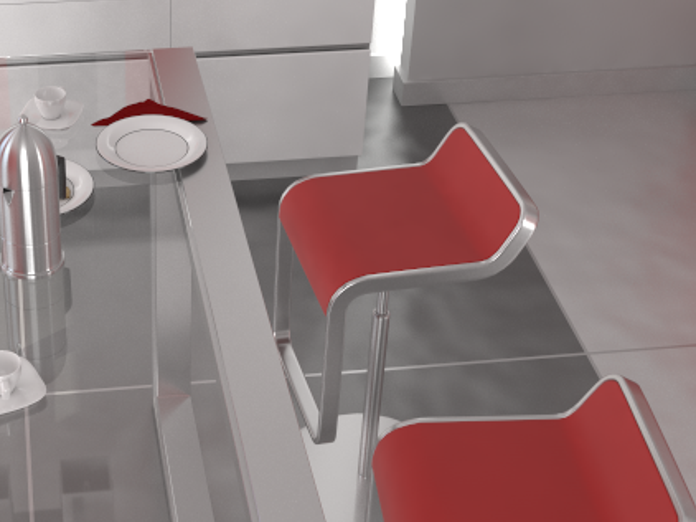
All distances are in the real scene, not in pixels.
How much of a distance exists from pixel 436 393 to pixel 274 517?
1.82 m

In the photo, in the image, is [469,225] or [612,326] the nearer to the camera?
[469,225]

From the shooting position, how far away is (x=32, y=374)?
2.21m

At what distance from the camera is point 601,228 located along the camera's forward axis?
450cm

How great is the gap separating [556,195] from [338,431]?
4.42ft

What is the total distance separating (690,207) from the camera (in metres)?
4.63

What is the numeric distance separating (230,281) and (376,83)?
280 centimetres

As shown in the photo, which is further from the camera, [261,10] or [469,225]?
[261,10]

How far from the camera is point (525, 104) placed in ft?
16.7

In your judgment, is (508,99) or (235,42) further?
(508,99)

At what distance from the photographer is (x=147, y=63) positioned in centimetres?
308

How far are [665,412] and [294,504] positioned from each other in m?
1.98

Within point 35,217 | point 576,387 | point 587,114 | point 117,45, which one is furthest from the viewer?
point 587,114

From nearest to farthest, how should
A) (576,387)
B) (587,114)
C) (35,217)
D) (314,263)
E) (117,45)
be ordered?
(35,217), (314,263), (576,387), (117,45), (587,114)

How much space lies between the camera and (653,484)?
2385 mm

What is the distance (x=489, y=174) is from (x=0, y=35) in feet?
5.46

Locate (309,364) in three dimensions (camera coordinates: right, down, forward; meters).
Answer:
(-0.10, 0.27, 3.88)

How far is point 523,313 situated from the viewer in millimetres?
4126

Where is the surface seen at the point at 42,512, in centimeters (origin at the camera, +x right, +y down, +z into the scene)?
(-42, 35, 199)

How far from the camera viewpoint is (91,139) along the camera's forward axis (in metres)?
2.81

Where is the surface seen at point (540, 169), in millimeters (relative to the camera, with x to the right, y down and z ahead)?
(609, -294, 4761)

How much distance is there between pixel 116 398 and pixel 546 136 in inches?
117

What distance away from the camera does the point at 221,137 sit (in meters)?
4.43
